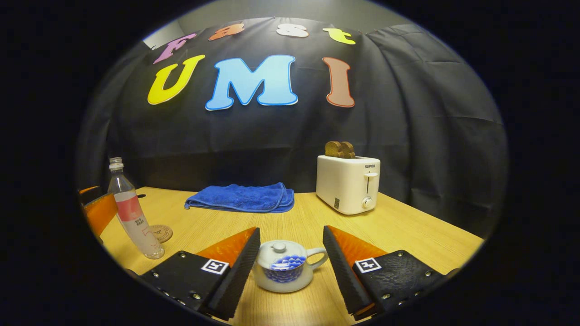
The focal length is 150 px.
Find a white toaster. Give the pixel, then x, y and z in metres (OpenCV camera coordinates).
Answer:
[348, 183], at (0.144, 0.057, 0.333)

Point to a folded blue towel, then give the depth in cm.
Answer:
(242, 197), 41.7 cm

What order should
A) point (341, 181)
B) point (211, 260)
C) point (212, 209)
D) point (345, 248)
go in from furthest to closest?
point (212, 209), point (341, 181), point (345, 248), point (211, 260)

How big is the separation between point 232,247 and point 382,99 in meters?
0.803

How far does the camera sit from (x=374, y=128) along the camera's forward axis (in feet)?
1.887

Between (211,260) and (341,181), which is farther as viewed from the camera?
(341,181)

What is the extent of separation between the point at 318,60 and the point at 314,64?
0.039m

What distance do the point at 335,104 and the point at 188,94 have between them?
62.8 centimetres

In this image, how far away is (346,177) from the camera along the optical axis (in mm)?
336

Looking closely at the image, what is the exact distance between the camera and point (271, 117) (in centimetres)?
50.5

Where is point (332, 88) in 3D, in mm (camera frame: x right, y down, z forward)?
(183, -368, 534)

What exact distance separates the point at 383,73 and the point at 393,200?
2.378 feet

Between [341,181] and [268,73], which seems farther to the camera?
[268,73]

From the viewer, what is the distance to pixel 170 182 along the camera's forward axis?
1.622 ft

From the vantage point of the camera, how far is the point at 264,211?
383 mm

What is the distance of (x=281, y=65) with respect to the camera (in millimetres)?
483

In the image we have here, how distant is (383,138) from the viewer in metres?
0.558

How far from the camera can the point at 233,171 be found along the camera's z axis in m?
0.521

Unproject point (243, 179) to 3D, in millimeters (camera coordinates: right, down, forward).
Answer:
(-177, 71, 533)

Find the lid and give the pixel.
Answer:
(278, 252)
